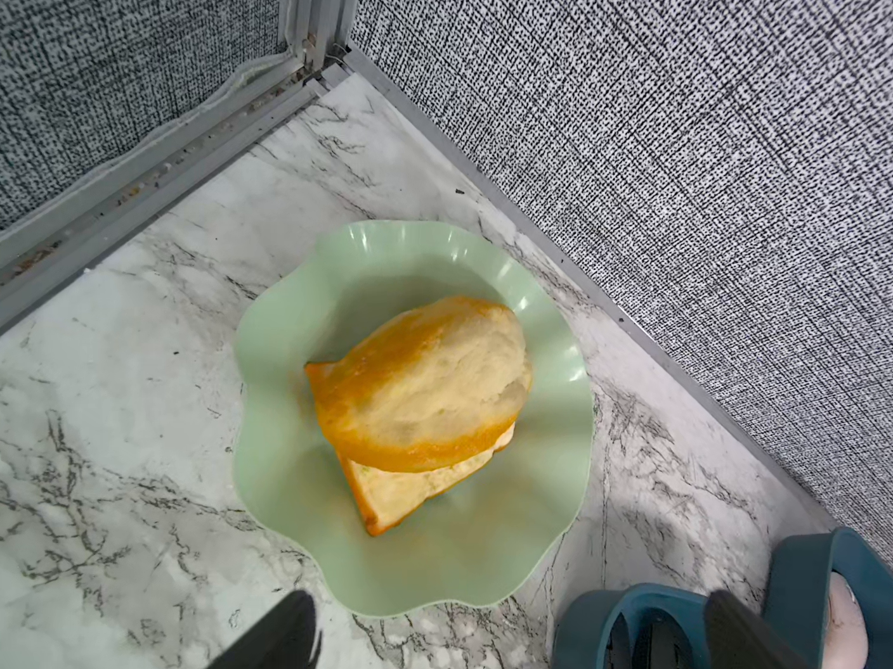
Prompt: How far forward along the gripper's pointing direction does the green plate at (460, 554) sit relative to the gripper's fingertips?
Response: about 12.4 centimeters

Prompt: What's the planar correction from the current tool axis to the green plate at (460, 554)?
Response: left by 2.5 centimeters / down by 12.6 centimeters

